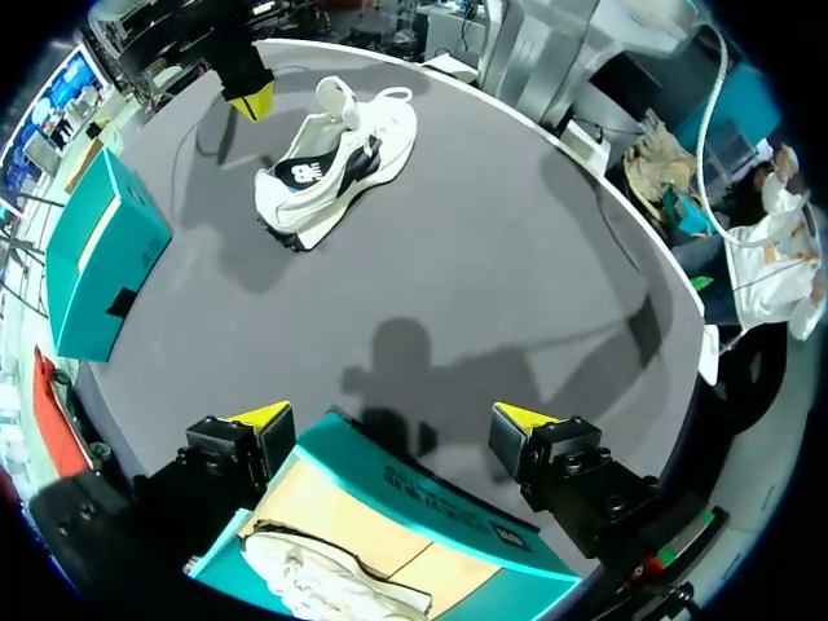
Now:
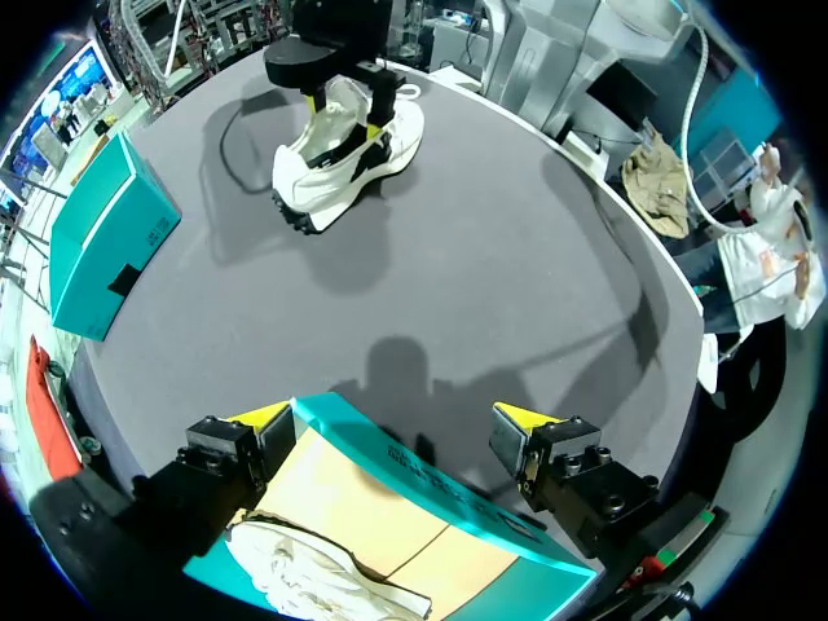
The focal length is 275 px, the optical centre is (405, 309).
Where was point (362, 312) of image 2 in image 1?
[357, 330]
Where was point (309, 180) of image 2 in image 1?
[293, 203]
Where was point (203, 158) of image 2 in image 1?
[192, 168]
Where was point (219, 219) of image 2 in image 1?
[210, 235]
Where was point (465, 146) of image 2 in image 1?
[460, 146]
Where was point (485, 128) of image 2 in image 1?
[482, 125]
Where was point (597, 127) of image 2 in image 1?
[598, 116]
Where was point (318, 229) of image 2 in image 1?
[307, 247]
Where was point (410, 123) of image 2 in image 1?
[402, 127]
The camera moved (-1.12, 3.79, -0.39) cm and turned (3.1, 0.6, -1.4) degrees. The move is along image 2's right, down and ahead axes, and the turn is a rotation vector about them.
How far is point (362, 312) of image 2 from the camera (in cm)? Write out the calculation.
In image 1: (357, 330)
Lens distortion: small
Without the rotation = (357, 330) rotated by (-3.1, -0.6, 1.4) degrees = (353, 344)
Shift in y = 344 - 312 = 32 px
Pixels from centre = 344 - 309 = 35 px
Depth = (focal length * move down - pixels from centre * move ahead) / shift = (275 * 3.79 - 35 * (-0.39)) / 32 = (1042.25 - (-13.65)) / 32 = 1055.9 / 32 = 33.0 cm
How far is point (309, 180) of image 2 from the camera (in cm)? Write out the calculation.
In image 1: (293, 203)
Lens distortion: too large to triangulate
Depth ≈ 27.2 cm
